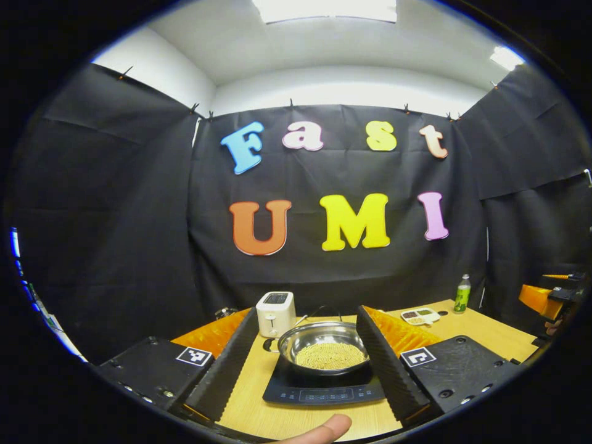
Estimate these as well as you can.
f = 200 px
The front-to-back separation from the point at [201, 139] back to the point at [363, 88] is 10 inches.
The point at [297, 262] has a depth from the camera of 36 inches.
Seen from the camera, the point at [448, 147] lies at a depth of 34 inches.
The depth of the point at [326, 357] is 16 inches.
